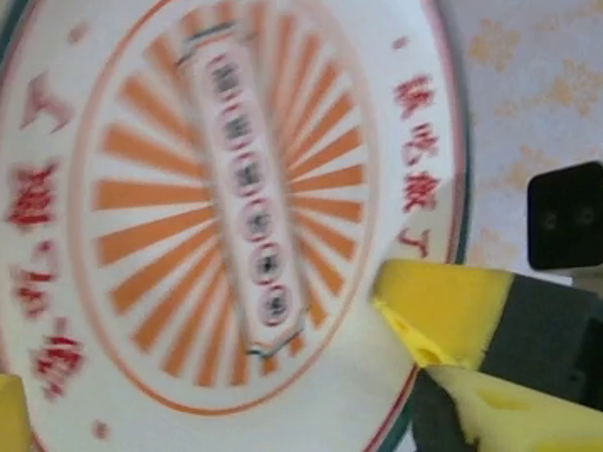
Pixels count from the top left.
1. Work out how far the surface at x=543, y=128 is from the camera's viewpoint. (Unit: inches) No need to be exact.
27
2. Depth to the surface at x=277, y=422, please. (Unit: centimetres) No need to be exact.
18
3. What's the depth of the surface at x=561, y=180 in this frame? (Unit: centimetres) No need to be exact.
28
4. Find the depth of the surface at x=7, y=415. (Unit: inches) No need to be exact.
3
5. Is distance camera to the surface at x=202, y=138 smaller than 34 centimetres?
Yes.
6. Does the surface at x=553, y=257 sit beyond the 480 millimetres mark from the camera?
No.
